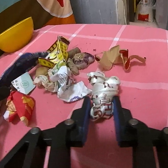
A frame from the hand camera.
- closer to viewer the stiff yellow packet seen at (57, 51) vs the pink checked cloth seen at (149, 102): the pink checked cloth
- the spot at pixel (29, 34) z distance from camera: 11 inches
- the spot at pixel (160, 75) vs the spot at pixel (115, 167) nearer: the spot at pixel (115, 167)
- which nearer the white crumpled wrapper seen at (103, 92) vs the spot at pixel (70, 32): the white crumpled wrapper seen at (103, 92)
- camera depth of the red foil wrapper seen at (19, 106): 5 inches
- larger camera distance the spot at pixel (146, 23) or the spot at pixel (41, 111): the spot at pixel (146, 23)
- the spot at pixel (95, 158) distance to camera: 4 inches
